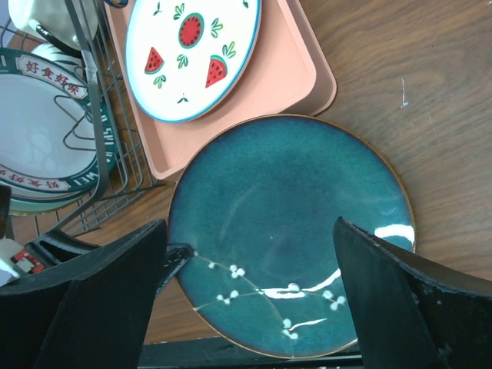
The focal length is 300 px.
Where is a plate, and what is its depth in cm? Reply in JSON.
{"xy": [262, 195], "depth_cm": 28.4}
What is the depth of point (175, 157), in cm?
37.1
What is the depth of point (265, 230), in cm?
28.9
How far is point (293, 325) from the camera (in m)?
0.270
